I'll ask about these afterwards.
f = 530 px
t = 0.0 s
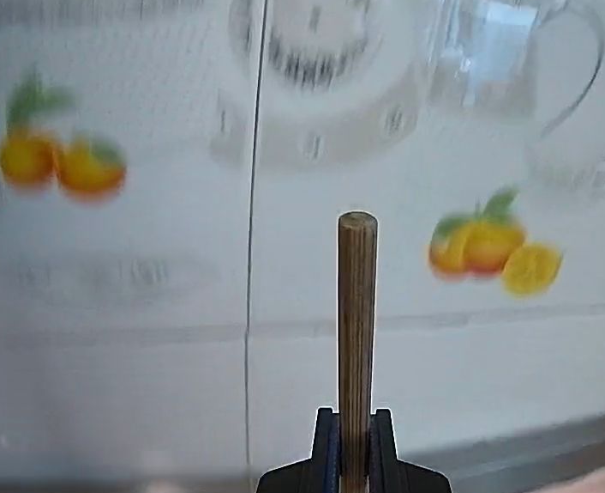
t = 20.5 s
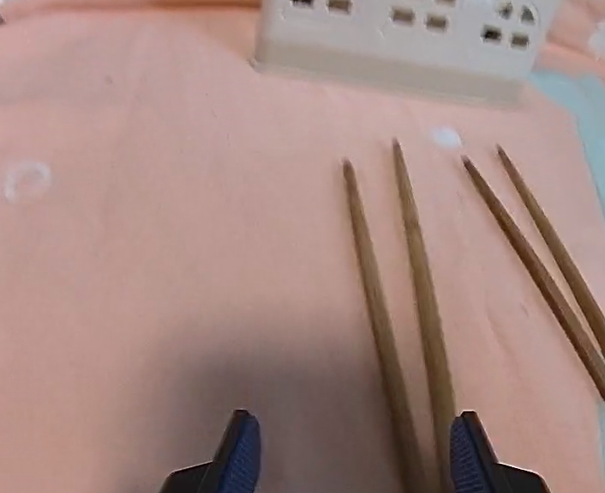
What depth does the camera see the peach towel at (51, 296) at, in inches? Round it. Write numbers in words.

Seven inches

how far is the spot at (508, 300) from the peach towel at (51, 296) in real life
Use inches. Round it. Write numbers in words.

Seven inches

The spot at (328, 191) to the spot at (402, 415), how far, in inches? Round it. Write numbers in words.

Five inches

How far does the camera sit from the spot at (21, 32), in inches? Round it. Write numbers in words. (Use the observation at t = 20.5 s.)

Thirteen inches

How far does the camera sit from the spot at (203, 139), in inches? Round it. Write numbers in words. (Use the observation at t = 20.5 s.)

Ten inches

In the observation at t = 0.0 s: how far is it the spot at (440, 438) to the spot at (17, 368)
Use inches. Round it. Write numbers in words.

Eleven inches

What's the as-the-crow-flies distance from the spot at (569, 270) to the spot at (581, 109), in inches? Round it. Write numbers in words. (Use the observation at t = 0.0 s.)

Four inches

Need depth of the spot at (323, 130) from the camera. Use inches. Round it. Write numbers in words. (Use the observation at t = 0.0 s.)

Ten inches

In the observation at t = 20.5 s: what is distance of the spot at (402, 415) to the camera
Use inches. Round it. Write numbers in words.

Seven inches

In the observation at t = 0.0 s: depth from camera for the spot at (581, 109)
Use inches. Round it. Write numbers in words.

Eleven inches

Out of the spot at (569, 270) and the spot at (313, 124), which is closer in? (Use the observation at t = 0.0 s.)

The spot at (313, 124)

